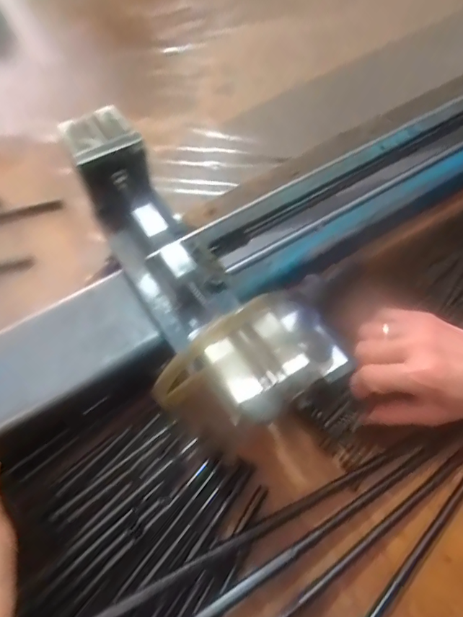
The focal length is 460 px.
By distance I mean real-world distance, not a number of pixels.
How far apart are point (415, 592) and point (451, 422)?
0.415 ft

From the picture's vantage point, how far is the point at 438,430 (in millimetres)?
365

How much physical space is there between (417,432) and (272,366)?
0.582ft

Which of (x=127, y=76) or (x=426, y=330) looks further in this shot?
(x=127, y=76)

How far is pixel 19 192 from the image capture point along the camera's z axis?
0.533m

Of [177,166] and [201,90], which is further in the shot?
[201,90]

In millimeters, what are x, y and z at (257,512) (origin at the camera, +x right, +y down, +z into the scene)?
(21, 165, 371)

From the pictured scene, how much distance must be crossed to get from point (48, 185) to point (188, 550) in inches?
16.23

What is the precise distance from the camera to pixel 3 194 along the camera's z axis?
53.6 cm

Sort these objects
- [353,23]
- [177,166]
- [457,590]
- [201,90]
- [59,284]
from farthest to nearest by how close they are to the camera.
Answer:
[353,23]
[201,90]
[177,166]
[59,284]
[457,590]

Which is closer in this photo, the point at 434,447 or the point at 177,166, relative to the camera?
the point at 434,447

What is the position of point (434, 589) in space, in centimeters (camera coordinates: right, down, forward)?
(14.8, 20.5, 33.4)

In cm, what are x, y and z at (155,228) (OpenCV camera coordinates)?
(-5.6, -5.9, 33.7)

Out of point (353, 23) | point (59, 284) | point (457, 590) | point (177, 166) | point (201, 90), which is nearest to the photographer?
point (457, 590)

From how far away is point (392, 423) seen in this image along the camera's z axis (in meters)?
0.372

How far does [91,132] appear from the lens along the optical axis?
36.1 centimetres

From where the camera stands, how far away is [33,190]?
53.0cm

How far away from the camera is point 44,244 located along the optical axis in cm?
50.1

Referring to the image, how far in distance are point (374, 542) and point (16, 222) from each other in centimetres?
48.1

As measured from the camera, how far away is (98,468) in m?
0.375

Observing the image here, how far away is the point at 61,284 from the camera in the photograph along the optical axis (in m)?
0.461

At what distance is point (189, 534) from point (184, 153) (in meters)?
0.417

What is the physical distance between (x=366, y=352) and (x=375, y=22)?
70.1 cm
